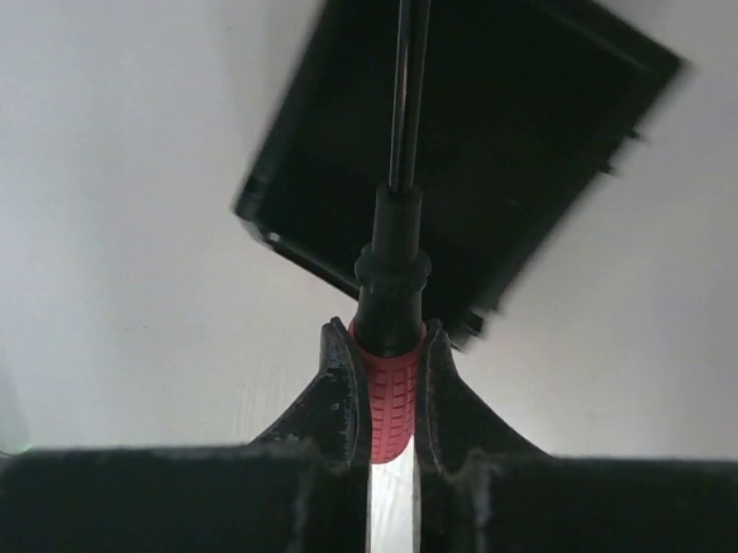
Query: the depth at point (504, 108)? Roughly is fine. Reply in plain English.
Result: Measured from the camera, point (504, 108) is 19 cm away.
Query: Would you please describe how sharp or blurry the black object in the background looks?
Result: The black object in the background looks blurry, with soft edges.
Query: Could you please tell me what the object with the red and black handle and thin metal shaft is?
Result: A screwdriver
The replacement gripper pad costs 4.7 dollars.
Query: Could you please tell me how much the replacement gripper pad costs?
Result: The replacement gripper pad costs 4.7 dollars.
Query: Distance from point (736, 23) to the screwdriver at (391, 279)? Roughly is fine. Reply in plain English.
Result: The distance from the screwdriver at (391, 279) to point (736, 23) is 21 cm.
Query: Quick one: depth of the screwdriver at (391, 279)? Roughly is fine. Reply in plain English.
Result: The range from the camera to the screwdriver at (391, 279) is 12 cm.
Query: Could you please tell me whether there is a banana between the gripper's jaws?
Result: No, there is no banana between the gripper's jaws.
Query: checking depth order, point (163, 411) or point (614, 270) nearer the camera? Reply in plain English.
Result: In this photo, of point (163, 411) and point (614, 270), the one closer to the camera is point (614, 270).
